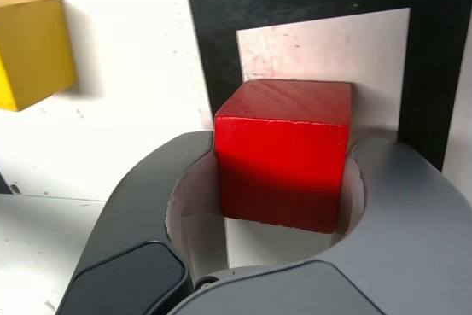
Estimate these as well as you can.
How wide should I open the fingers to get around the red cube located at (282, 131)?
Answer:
4.0 centimeters
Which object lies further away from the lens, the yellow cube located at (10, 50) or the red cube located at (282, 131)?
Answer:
The yellow cube
